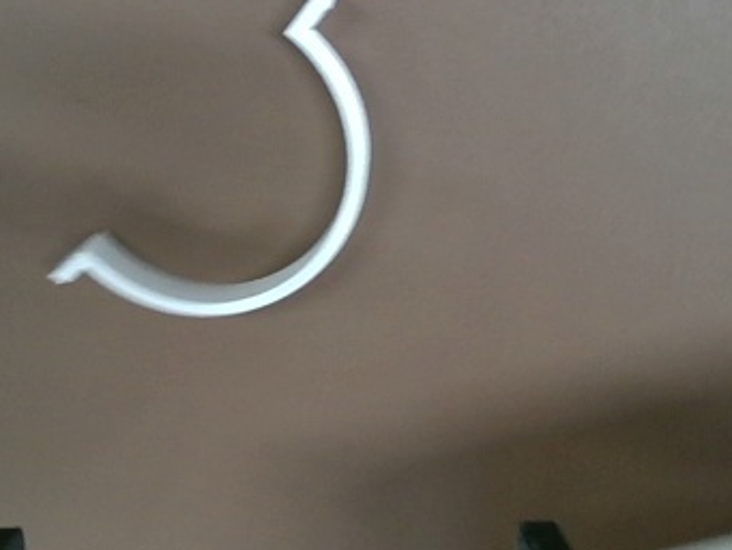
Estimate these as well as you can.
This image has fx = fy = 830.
Report the depth value at point (x=355, y=190).

39.7 cm

Find the depth of point (x=387, y=76).

39.6 cm

What's nearer the camera in this picture, point (x=544, y=435) or point (x=672, y=67)?

point (x=672, y=67)

Depth to point (x=503, y=409), please.

45.4 cm

depth of point (x=93, y=230)

42.3 cm

Let me know the depth of point (x=715, y=364).

44.3 cm

Estimate, in the real 3D scene, the distance from point (x=93, y=230) to point (x=672, y=67).

29.7 cm

